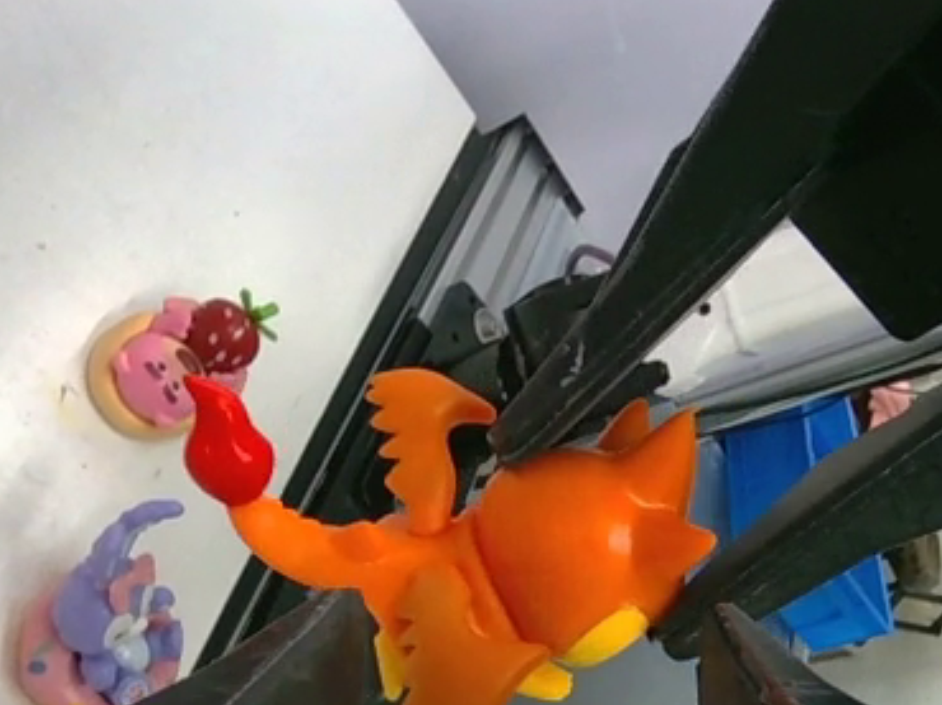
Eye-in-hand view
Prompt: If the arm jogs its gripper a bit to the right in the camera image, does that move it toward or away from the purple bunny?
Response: Away from

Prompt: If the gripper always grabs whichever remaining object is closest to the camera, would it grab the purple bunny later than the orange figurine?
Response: Yes

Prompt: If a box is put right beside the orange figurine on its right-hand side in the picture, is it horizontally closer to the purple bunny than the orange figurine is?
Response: No

